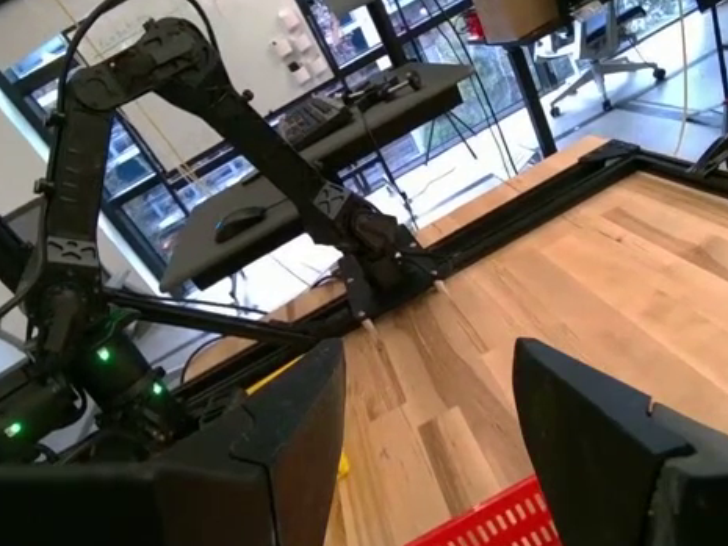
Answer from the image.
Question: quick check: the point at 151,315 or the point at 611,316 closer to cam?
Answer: The point at 611,316 is closer to the camera.

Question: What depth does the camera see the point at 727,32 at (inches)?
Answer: 121.1 inches, roughly.

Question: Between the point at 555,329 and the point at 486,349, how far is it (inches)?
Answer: 2.8 inches

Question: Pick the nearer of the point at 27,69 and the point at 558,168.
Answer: The point at 558,168, I think.

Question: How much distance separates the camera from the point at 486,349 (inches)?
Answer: 20.5 inches from the camera.

